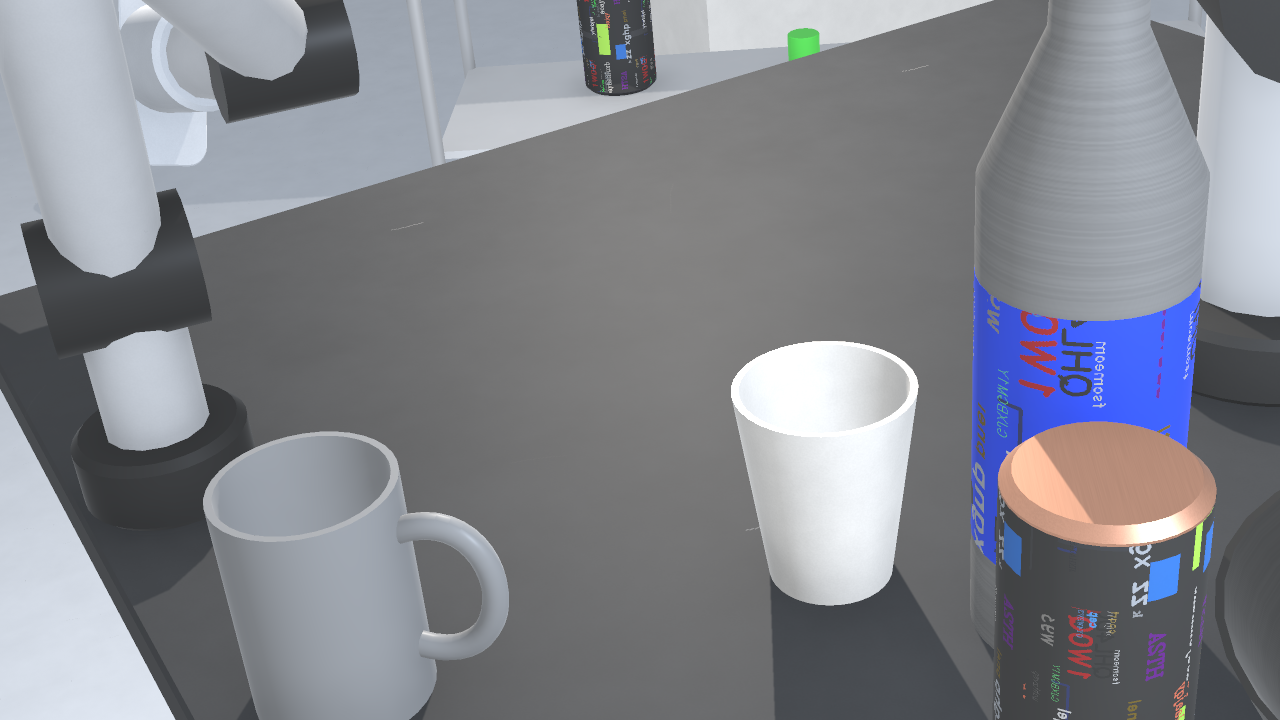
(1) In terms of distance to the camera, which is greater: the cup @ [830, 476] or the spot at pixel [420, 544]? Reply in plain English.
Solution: As for the cup @ [830, 476] and the spot at pixel [420, 544], the farther away is the spot at pixel [420, 544].
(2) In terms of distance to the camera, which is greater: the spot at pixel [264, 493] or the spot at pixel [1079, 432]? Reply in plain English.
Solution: As for the spot at pixel [264, 493] and the spot at pixel [1079, 432], the farther away is the spot at pixel [264, 493].
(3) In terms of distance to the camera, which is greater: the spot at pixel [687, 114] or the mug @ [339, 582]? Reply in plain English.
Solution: As for the spot at pixel [687, 114] and the mug @ [339, 582], the farther away is the spot at pixel [687, 114].
